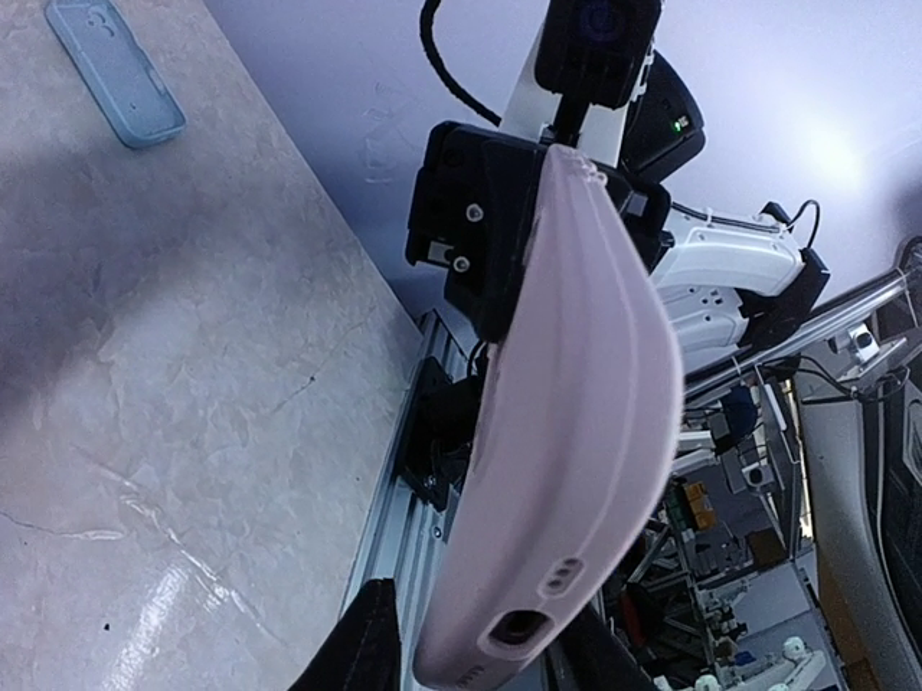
Along the approach vector, what's the offset from the TCP to the grey-blue case at x=141, y=111 (centimetres)? Just the number.
Answer: 28.0
Find the left/right offset of the grey-blue case at x=141, y=111 relative to the tips of the gripper. Answer in centimetres. Just the number. Positive means right.
Answer: -23.5
On the wrist camera, does the arm need to shift up or down to be pointed dead at the grey-blue case at x=141, y=111?
Answer: up
